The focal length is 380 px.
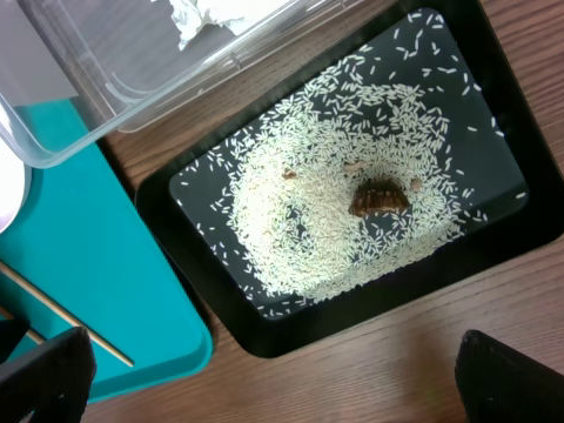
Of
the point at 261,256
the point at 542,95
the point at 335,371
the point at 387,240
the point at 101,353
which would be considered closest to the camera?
the point at 542,95

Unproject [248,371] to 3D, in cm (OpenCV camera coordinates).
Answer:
(-3.5, 16.7, 39.5)

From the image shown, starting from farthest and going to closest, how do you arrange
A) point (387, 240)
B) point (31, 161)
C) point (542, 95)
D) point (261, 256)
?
point (261, 256)
point (387, 240)
point (542, 95)
point (31, 161)

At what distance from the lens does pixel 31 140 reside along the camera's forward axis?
0.224m

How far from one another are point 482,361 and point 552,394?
0.021m

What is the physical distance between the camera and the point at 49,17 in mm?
287

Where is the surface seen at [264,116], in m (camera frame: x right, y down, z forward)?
(-0.013, -0.073, 0.294)

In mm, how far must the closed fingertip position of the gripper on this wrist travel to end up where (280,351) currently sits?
258

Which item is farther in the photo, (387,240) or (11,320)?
(11,320)

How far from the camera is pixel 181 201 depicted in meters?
0.332

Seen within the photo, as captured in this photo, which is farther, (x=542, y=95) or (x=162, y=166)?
(x=162, y=166)

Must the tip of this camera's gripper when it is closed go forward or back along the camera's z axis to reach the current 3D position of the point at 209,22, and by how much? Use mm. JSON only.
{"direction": "forward", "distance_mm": 152}

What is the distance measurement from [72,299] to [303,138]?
296mm

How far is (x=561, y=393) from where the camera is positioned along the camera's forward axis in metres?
0.065

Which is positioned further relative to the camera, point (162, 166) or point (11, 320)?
point (11, 320)

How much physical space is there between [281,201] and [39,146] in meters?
0.175

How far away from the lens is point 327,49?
0.271 m

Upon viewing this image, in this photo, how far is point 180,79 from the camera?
287mm

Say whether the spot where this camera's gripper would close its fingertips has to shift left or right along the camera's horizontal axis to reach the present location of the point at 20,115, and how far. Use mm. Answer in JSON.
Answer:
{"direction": "left", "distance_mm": 157}

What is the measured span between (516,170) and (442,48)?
10.5cm

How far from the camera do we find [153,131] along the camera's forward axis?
0.315m

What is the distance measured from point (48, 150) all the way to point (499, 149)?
0.993 feet

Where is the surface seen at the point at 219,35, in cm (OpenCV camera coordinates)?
(-4.6, -12.8, 27.5)

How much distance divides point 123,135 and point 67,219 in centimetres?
10.8

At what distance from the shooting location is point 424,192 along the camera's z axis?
296 millimetres

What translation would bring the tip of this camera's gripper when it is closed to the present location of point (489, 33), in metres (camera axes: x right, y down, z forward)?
(0.121, -0.136, 0.124)

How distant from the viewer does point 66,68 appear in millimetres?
289
